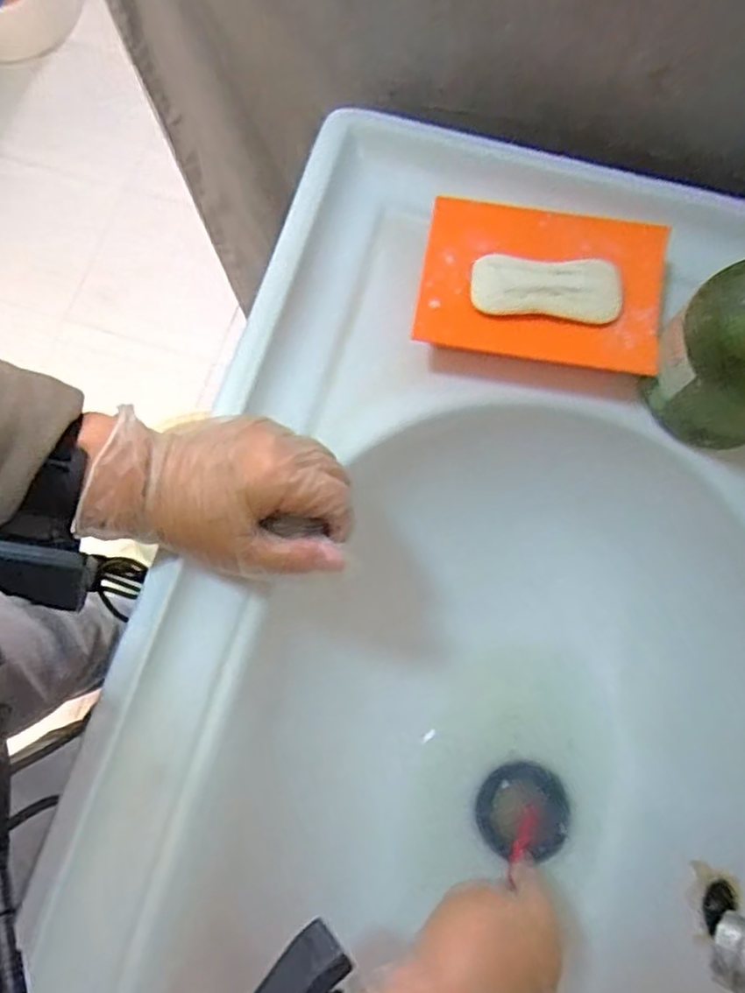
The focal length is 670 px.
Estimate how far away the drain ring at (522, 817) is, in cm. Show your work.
Edge pixels: (511, 761), (511, 861)
True span ≈ 7.2 cm
Apparent span = 861 - 761 = 100 px
Depth = focal length * true span / apparent span = 670 * 7.2 / 100 = 48.2 cm
